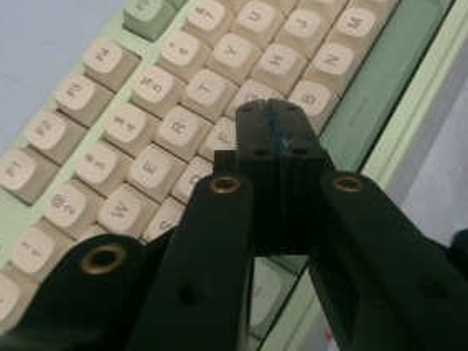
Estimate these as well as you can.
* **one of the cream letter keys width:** 18 mm
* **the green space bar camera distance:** 134 mm
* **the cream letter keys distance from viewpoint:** 144 mm
